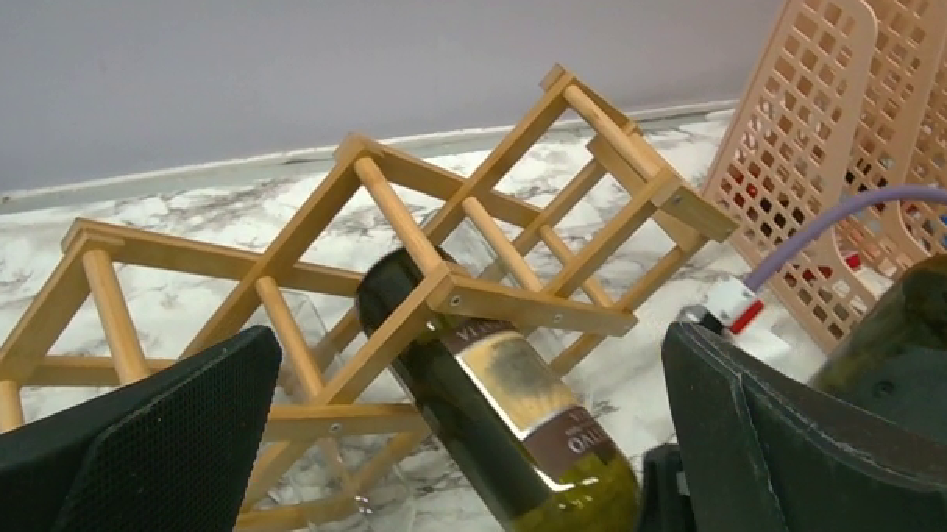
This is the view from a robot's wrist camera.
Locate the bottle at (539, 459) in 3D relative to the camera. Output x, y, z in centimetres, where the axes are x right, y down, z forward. (1.8, 10.4, 33.9)
